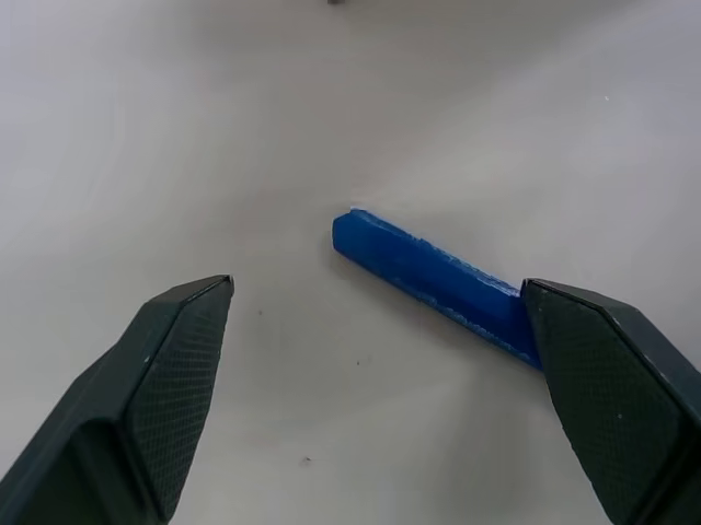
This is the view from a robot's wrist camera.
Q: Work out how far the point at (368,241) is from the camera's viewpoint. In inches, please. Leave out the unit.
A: 4.5
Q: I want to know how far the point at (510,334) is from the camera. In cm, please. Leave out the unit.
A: 10.3
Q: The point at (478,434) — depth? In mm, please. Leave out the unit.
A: 99
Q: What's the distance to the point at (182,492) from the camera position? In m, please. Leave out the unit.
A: 0.077
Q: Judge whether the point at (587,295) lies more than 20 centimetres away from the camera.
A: no
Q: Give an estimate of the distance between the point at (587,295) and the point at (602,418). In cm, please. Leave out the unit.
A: 2.3
